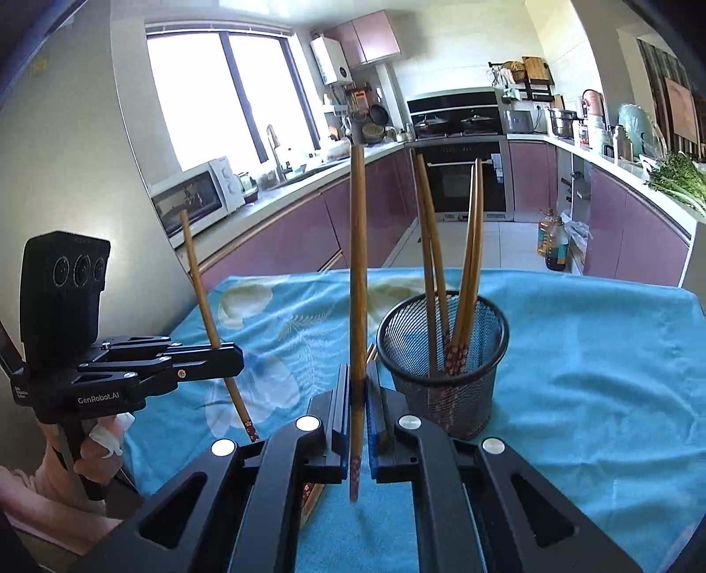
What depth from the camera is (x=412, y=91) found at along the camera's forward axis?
2.081m

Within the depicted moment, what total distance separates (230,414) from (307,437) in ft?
0.853

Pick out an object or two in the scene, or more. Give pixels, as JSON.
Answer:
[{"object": "chopstick", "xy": [357, 265]}, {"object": "mesh cup", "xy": [445, 392]}]

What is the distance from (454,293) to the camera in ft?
0.651

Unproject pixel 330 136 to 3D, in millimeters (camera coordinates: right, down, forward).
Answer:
(-206, -1465, 2020)

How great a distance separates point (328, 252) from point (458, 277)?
0.944 m

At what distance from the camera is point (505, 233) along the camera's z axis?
1.914 m

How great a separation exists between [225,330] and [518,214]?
2423 millimetres

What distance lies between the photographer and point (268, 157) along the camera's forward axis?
1653 millimetres

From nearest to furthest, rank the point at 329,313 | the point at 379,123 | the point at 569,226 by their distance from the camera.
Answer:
the point at 329,313
the point at 569,226
the point at 379,123

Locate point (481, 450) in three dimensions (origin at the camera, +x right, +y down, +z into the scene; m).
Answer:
(0.036, 0.041, 0.062)

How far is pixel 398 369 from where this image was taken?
0.508 ft

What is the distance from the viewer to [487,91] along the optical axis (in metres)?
1.681

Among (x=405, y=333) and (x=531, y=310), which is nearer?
(x=405, y=333)

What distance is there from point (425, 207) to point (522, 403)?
7.40 inches

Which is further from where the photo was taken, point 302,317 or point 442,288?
point 302,317

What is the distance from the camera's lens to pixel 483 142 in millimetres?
1730

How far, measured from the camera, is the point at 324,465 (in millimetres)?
66
